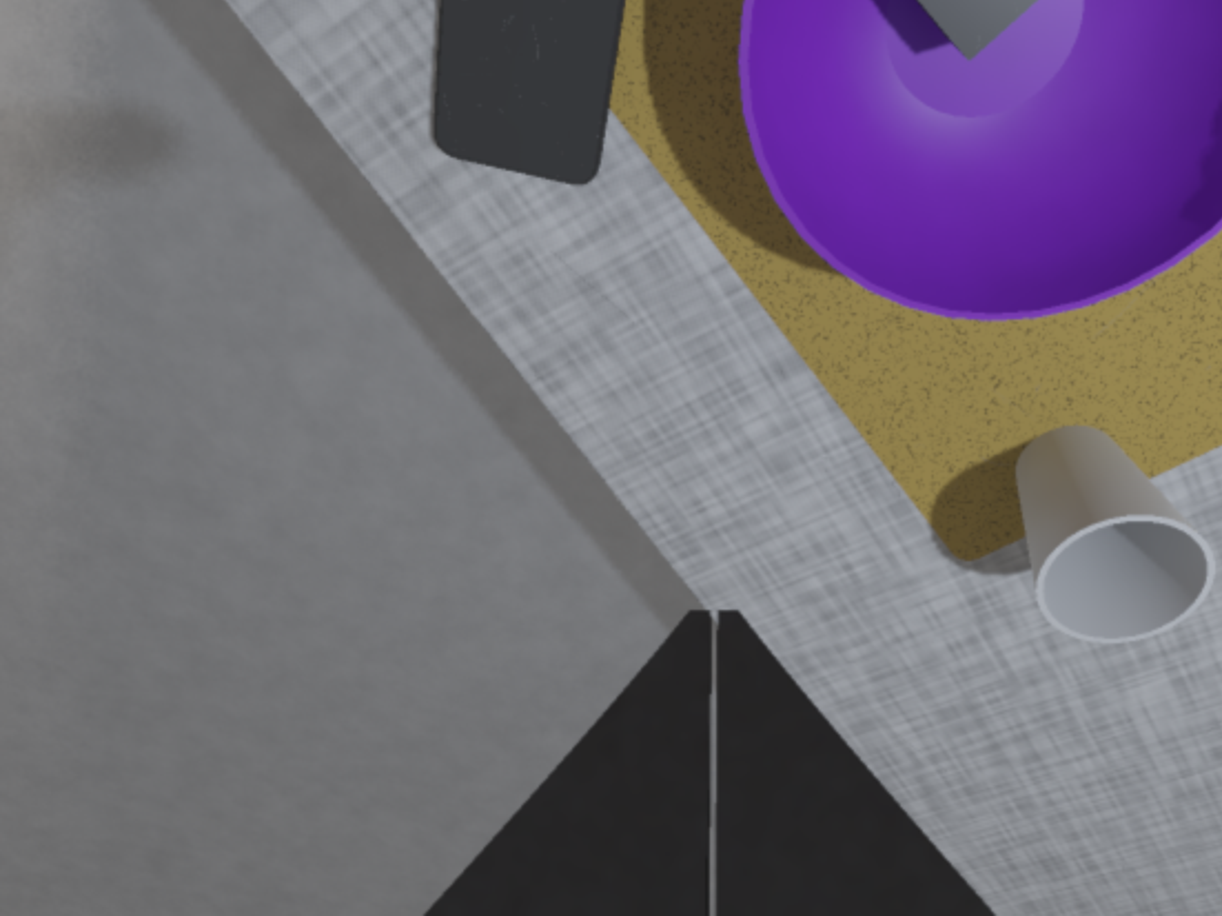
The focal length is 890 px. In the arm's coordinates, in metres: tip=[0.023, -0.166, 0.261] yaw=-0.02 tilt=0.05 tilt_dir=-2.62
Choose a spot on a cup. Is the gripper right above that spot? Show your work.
Cup: pixel (1110, 562)
Where the gripper would land: (747, 112)
Gap right in the image ≈ 0.186 m
Gap up in the image ≈ -0.229 m
Image right, in the arm's axes = (cos(yaw), sin(yaw)) = (cos(-0.02), sin(-0.02)) = (1.000, -0.020)
Image up, in the arm's axes = (-sin(yaw), cos(yaw)) = (0.020, 1.000)
Move = gap right × image right + gap up × image up = 0.186 × (1.000, -0.020) + (-0.229) × (0.020, 1.000) = (0.181, -0.233) m
New position = tip + move = (0.023, -0.166) + (0.181, -0.233) = (0.204, -0.399) m
Distance to move = √(0.181² + (-0.233)²) = 0.295 m
Lined up (within 0.02 m)? 0.295 ≥ 0.02, so no
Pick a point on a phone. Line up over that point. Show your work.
Phone: pixel (533, 5)
Where the gripper would land: (747, 112)
Gap right in the image ≈ -0.089 m
Gap up in the image ≈ 0.024 m
Image right, in the arm's axes = (cos(yaw), sin(yaw)) = (cos(-0.02), sin(-0.02)) = (1.000, -0.020)
Image up, in the arm's axes = (-sin(yaw), cos(yaw)) = (0.020, 1.000)
Move = gap right × image right + gap up × image up = -0.089 × (1.000, -0.020) + 0.024 × (0.020, 1.000) = (-0.089, 0.026) m
New position = tip + move = (0.023, -0.166) + (-0.089, 0.026) = (-0.066, -0.140) m
Distance to move = √((-0.089)² + 0.026²) = 0.093 m
Lined up before moving (within 0.02 m)? 0.093 ≥ 0.02, so no
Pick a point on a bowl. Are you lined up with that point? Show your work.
Bowl: pixel (1072, 96)
Where the gripper would land: (747, 112)
Gap right in the image ≈ 0.133 m
Gap up in the image ≈ -0.010 m
Image right, in the arm's axes = (cos(yaw), sin(yaw)) = (cos(-0.02), sin(-0.02)) = (1.000, -0.020)
Image up, in the arm's axes = (-sin(yaw), cos(yaw)) = (0.020, 1.000)
Move = gap right × image right + gap up × image up = 0.133 × (1.000, -0.020) + (-0.010) × (0.020, 1.000) = (0.133, -0.013) m
New position = tip + move = (0.023, -0.166) + (0.133, -0.013) = (0.156, -0.179) m
Distance to move = √(0.133² + (-0.013)²) = 0.134 m
Lined up (within 0.02 m)? 0.134 ≥ 0.02, so no
